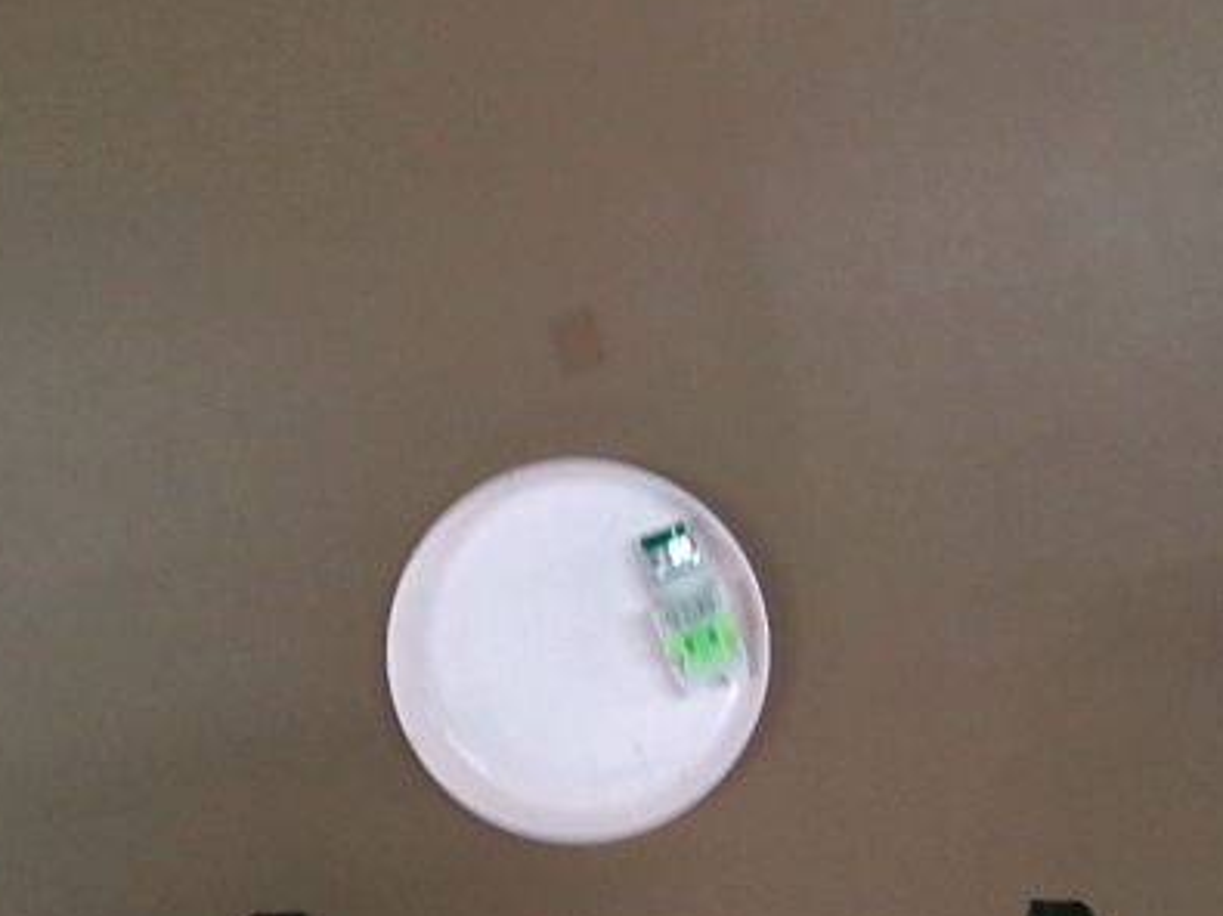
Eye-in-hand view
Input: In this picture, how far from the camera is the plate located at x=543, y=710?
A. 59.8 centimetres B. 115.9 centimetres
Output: A
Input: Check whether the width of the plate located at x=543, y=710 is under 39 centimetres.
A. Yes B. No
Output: A
